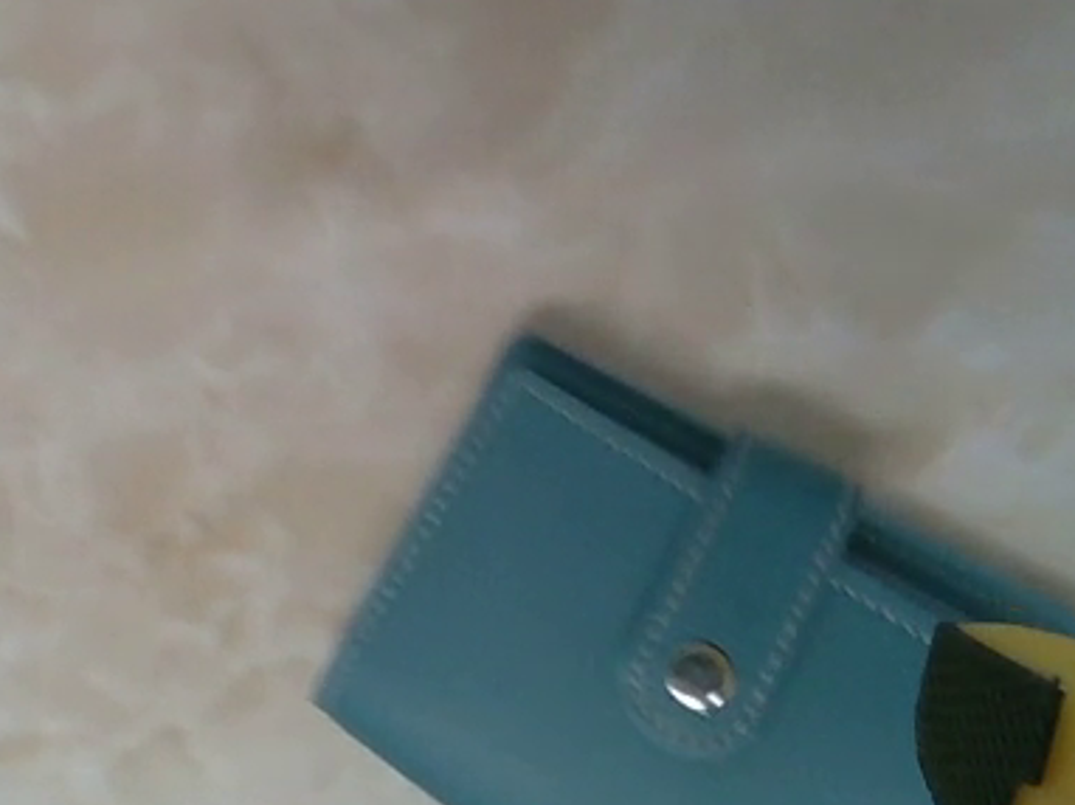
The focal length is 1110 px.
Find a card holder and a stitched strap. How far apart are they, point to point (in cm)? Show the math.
Card holder: at (640, 637), depth ≈ 17.3 cm
Stitched strap: at (778, 519), depth ≈ 16.9 cm
Gap in the image plane ≈ 2.8 cm
Depth gap = 17.3 - 16.9 = 0.4 cm
Distance = √(gap in the image plane² + depth gap²) = √(2.8² + 0.4²) = 2.8 cm
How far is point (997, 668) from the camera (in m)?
0.083
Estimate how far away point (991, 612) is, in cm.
16.5
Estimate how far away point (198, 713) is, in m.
0.225
